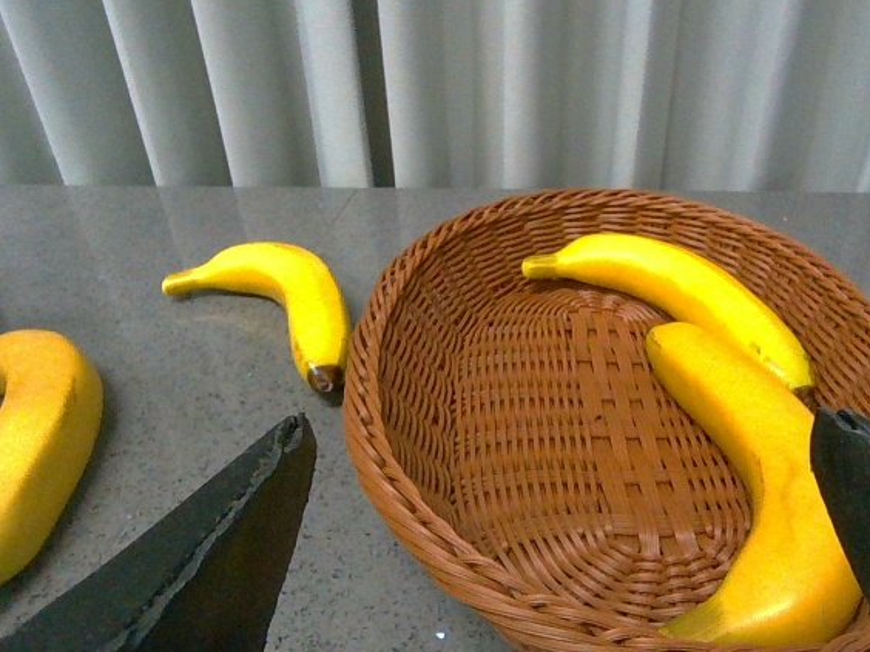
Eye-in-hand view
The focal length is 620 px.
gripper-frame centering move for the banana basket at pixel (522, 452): 0.2in to the right, then 5.7in down
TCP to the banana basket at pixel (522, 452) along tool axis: 5.5in
